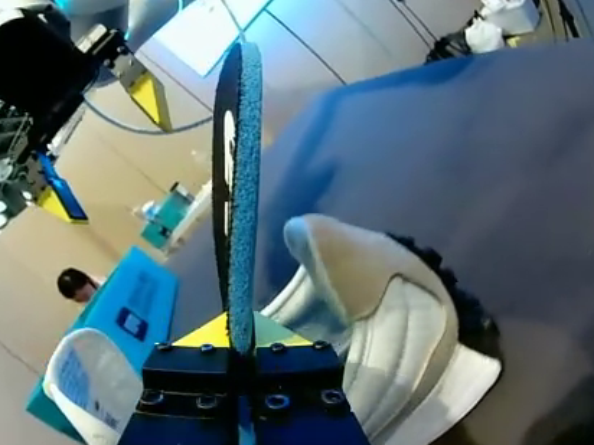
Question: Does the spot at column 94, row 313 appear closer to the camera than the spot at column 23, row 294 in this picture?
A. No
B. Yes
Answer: B

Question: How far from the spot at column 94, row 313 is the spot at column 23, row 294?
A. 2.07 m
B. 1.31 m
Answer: A

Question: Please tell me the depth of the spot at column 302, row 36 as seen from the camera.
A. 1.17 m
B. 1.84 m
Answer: B

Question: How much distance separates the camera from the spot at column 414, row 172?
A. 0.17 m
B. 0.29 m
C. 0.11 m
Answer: B

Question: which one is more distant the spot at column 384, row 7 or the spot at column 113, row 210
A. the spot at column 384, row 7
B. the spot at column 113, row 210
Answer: B

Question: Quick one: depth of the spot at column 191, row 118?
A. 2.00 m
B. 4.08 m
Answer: A

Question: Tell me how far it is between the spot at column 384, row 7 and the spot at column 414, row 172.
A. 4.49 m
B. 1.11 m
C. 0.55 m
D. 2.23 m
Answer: D

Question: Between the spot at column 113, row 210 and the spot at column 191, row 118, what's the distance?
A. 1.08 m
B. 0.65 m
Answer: A

